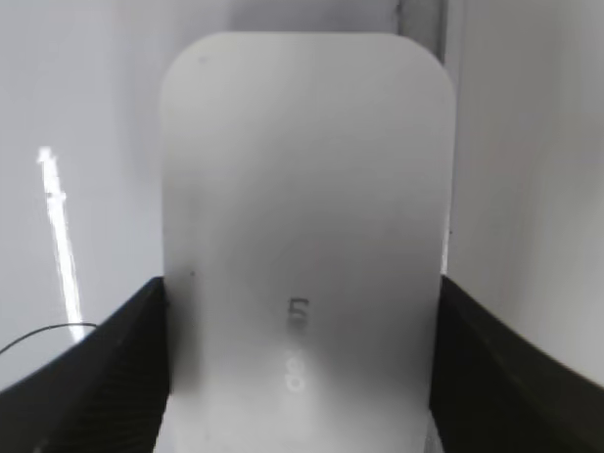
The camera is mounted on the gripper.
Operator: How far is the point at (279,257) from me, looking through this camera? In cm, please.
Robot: 10.6
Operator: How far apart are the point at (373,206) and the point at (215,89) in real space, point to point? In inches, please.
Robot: 1.7
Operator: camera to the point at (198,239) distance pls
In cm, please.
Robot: 10.7
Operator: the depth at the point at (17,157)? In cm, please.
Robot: 16.1
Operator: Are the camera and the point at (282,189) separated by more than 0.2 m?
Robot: no
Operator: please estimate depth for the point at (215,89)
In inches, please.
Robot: 4.0
